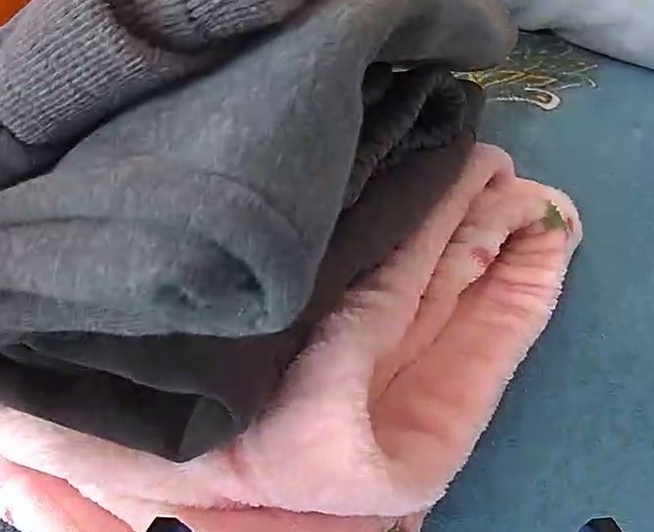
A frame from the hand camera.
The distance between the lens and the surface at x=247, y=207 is 8.2 centimetres.
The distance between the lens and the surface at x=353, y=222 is 15.2 centimetres.
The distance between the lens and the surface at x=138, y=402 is 14.8 centimetres.
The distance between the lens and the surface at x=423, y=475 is 13.3 centimetres.
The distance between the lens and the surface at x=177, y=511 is 14.5 centimetres.
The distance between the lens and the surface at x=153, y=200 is 8.4 centimetres.
